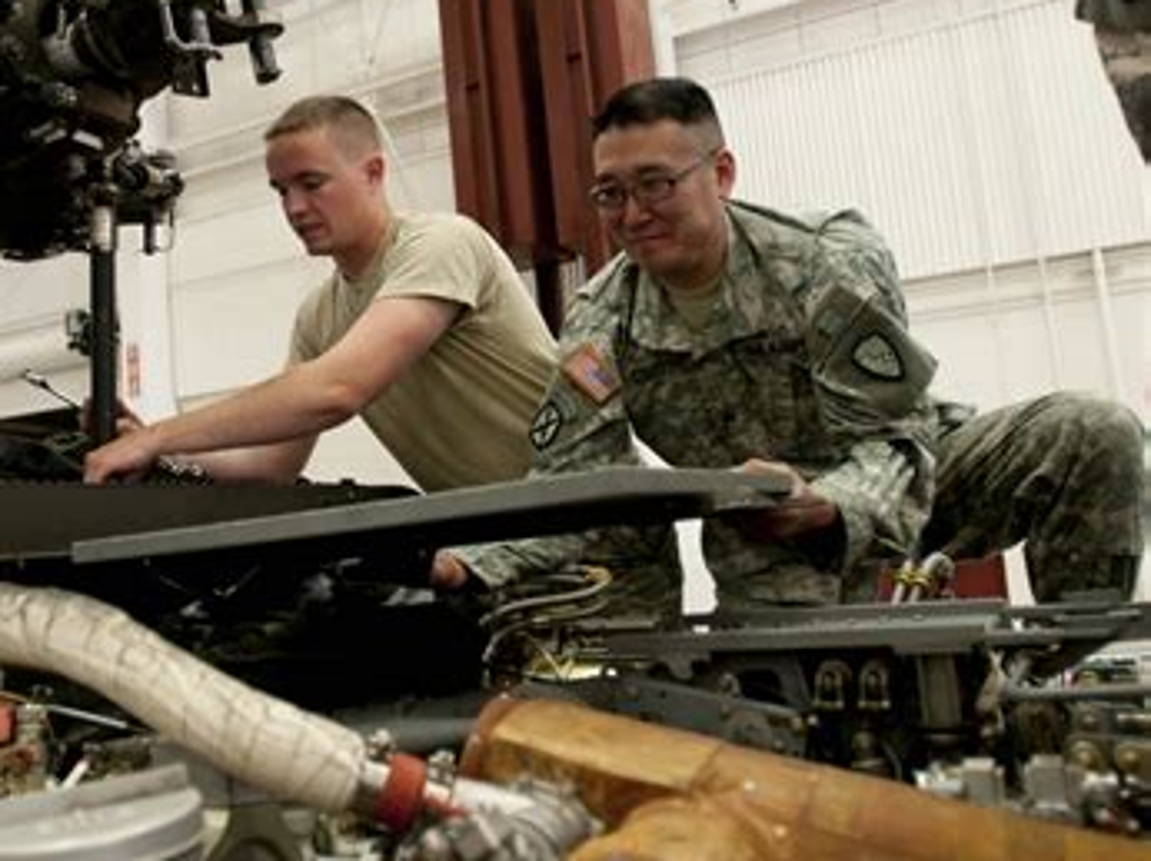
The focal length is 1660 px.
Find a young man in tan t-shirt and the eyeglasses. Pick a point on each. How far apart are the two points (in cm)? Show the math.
Young man in tan t-shirt: pixel (374, 334), depth ≈ 224.9 cm
Eyeglasses: pixel (643, 187), depth ≈ 210.4 cm
Difference in the image plane ≈ 38.5 cm
Depth difference = 224.9 - 210.4 = 14.5 cm
Total distance = sqrt(difference in the image plane^2 + depth difference^2) = sqrt(38.5^2 + 14.5^2) = 41.1 cm
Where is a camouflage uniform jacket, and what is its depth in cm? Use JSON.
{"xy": [743, 403], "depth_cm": 217.1}
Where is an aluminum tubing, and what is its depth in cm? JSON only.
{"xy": [88, 659], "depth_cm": 138.8}
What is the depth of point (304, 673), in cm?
175.4
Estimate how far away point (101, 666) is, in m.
1.379
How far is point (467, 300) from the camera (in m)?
2.334
